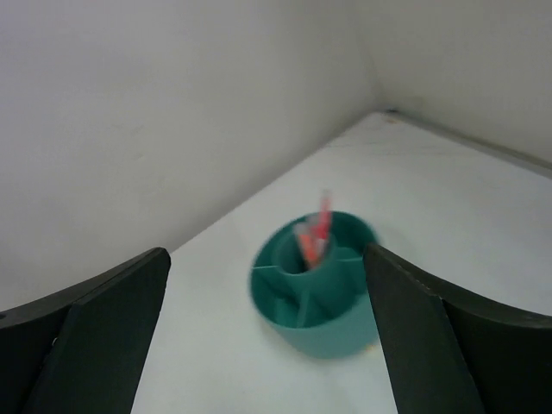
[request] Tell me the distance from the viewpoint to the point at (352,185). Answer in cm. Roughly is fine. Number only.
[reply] 56
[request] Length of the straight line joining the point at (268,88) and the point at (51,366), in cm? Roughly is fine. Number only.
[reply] 59
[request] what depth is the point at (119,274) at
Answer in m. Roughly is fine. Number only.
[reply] 0.11
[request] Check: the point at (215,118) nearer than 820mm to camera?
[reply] yes
